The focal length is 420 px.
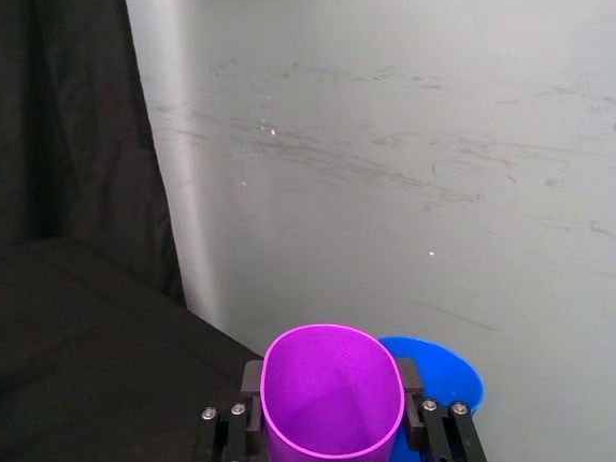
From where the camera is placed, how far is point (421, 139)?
1.948 ft

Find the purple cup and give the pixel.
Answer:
(331, 392)

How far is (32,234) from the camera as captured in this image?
2.510 ft

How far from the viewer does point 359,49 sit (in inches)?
24.07

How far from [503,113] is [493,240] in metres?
0.165

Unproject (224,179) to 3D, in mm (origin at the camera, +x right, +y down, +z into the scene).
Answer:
(-179, -109, 904)

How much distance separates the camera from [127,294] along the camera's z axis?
604mm

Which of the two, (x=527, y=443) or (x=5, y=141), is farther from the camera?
(x=5, y=141)

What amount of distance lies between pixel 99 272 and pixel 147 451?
37.5 centimetres

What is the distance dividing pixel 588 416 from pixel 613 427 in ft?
0.089

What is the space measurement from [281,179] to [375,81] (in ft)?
0.865

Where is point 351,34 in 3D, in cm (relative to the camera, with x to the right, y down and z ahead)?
(6.2, -28.2, 61.3)

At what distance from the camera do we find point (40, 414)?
40.2 centimetres

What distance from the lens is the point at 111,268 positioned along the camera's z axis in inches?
26.56

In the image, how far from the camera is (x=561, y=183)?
50.1 centimetres

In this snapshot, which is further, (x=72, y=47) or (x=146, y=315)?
(x=72, y=47)

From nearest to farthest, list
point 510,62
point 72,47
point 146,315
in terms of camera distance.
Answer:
point 510,62, point 146,315, point 72,47

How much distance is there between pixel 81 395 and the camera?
426 millimetres
